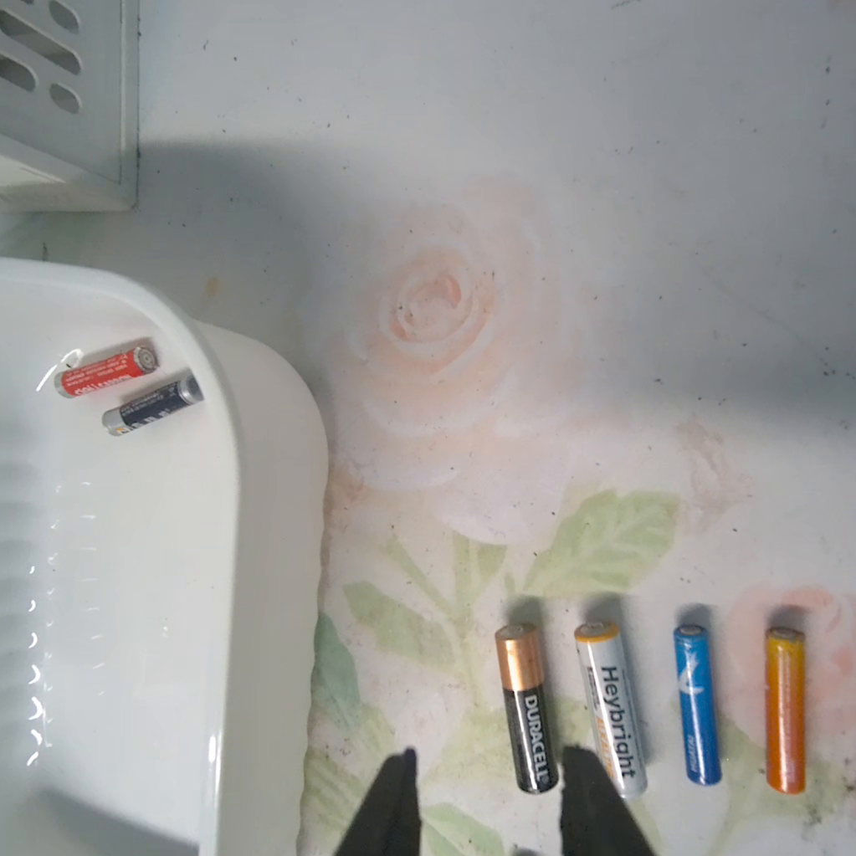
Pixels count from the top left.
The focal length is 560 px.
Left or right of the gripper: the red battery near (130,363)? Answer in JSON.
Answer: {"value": "left"}
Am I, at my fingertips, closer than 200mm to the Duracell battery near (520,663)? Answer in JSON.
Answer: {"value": true}
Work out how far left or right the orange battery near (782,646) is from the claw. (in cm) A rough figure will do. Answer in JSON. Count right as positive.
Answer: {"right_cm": 9}
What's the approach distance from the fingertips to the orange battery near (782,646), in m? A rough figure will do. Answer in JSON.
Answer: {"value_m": 0.06}
